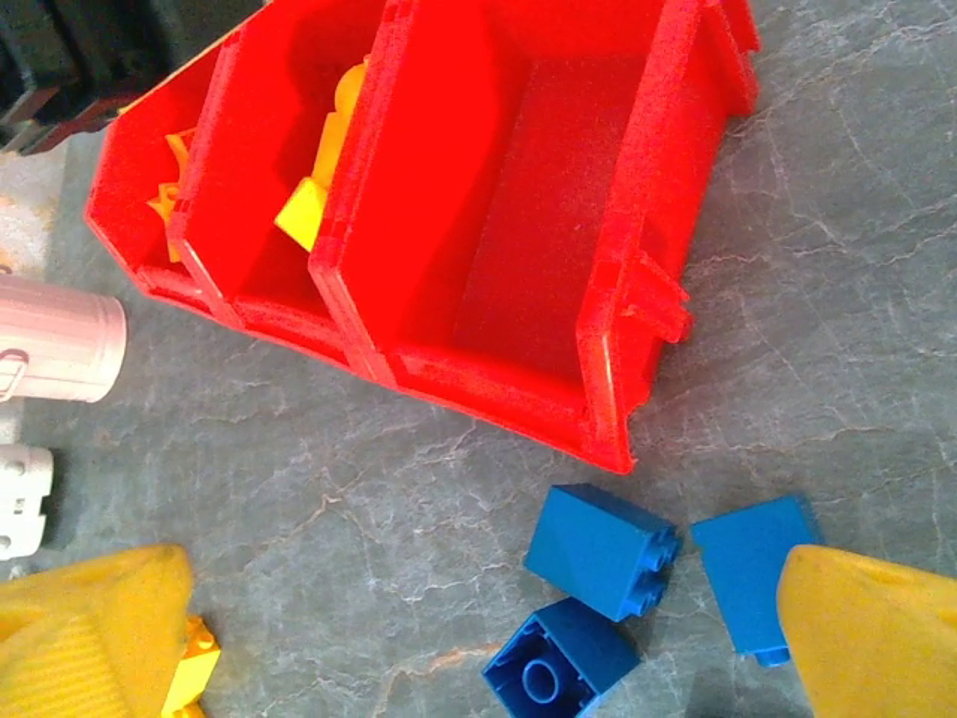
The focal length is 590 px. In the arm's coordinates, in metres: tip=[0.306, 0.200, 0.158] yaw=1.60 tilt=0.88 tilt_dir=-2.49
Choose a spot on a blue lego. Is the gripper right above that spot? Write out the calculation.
Blue lego: at (600, 546)
Going straight down, the gripper lands at: (691, 530)
Gap right in the picture: about -0.030 m
Gap up in the picture: about -0.006 m
Picture right, in the arm's axes = (cos(yaw), sin(yaw)) = (cos(1.60), sin(1.60)) = (-0.029, 1.000)
Picture up, in the arm's axes = (-sin(yaw), cos(yaw)) = (-1.000, -0.029)
Move = gap right * picture right + gap up * picture up = -0.030 * (-0.029, 1.000) + (-0.006) * (-1.000, -0.029) = (0.007, -0.030) m
New position = tip + move = (0.306, 0.200) + (0.007, -0.030) = (0.313, 0.170) m
Distance to move = sqrt(0.007^2 + (-0.030)^2) = 0.031 m
Lined up (within 0.02 m)? 0.031 >= 0.02, so no
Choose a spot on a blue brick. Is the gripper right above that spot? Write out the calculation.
Blue brick: at (745, 545)
Going straight down, the gripper lands at: (691, 530)
Gap right in the picture: about 0.016 m
Gap up in the picture: about -0.003 m
Picture right, in the arm's axes = (cos(yaw), sin(yaw)) = (cos(1.60), sin(1.60)) = (-0.029, 1.000)
Picture up, in the arm's axes = (-sin(yaw), cos(yaw)) = (-1.000, -0.029)
Move = gap right * picture right + gap up * picture up = 0.016 * (-0.029, 1.000) + (-0.003) * (-1.000, -0.029) = (0.003, 0.016) m
New position = tip + move = (0.306, 0.200) + (0.003, 0.016) = (0.309, 0.216) m
Distance to move = sqrt(0.003^2 + 0.016^2) = 0.016 m
Lined up (within 0.02 m)? 0.016 < 0.02, so yes
